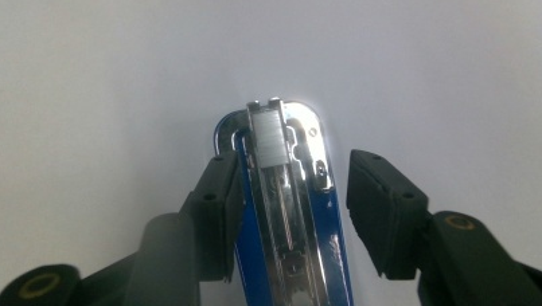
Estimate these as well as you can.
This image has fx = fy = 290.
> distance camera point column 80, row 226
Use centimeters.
15.4 centimeters
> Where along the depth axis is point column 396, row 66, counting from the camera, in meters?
0.165 meters
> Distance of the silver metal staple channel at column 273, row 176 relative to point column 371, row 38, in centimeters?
10.4 centimeters
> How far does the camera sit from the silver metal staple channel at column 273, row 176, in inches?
4.9 inches
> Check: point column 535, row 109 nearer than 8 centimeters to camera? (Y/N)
N
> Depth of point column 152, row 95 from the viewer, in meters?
0.164 meters
